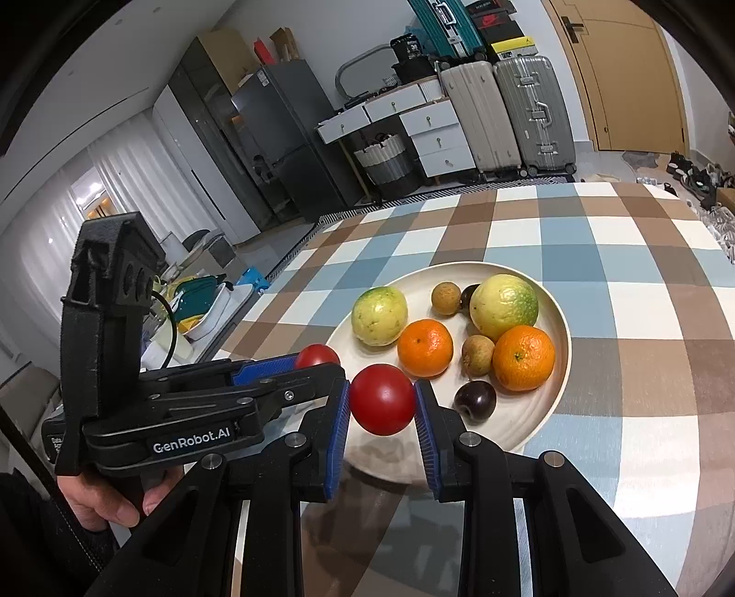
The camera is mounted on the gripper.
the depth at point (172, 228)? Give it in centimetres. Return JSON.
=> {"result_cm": 261}
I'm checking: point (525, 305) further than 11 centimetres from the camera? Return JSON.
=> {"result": true}
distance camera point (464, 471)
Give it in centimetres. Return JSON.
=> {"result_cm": 7}
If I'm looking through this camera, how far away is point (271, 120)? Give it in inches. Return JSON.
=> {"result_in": 66}
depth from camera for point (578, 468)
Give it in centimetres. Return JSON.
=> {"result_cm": 12}
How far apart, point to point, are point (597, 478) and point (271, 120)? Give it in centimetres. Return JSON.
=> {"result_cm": 246}
